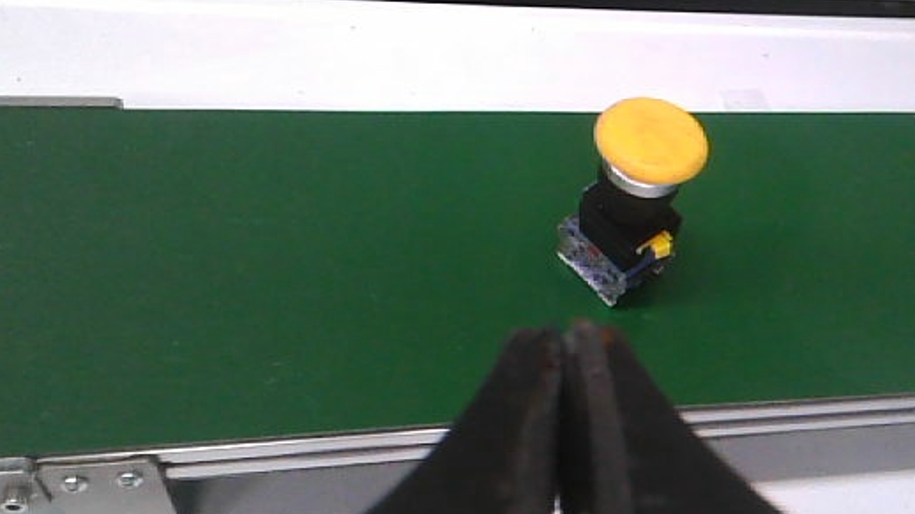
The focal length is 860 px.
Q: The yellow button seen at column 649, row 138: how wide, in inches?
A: 1.4 inches
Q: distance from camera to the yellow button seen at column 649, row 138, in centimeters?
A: 28.0 centimeters
